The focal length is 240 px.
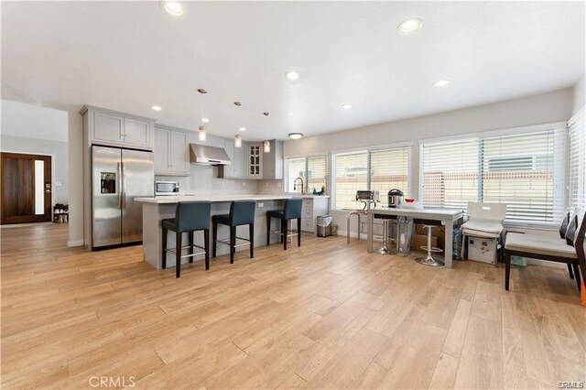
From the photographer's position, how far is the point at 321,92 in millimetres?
3379

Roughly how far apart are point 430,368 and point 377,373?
0.34 metres

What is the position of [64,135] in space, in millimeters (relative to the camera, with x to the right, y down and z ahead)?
(-6948, -1824, 7227)

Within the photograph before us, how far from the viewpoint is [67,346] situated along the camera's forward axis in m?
1.63

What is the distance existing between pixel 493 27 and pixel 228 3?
7.18 ft

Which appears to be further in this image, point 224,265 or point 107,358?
point 224,265

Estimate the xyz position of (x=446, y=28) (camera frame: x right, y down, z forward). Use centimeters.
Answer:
(130, -141, 202)

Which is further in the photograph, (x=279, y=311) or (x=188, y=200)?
(x=188, y=200)

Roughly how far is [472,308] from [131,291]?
11.0 feet

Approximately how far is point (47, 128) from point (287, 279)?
27.0 feet

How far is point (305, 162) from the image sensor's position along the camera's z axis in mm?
6508

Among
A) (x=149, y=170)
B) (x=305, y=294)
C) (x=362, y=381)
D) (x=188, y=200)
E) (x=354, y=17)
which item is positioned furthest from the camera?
(x=149, y=170)

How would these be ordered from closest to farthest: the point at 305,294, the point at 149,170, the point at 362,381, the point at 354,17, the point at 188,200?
the point at 362,381 → the point at 354,17 → the point at 305,294 → the point at 188,200 → the point at 149,170

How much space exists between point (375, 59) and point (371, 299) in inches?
97.3

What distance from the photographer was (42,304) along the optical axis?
2.20 meters

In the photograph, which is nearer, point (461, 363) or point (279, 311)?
point (461, 363)

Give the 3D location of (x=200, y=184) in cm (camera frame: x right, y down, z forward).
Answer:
(-245, -28, 626)

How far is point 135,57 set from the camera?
2482mm

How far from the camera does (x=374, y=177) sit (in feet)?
17.2

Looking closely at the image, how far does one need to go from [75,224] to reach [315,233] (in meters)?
4.73

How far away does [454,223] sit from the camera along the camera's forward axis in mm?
3633

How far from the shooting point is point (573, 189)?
3156mm

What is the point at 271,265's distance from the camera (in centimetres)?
336
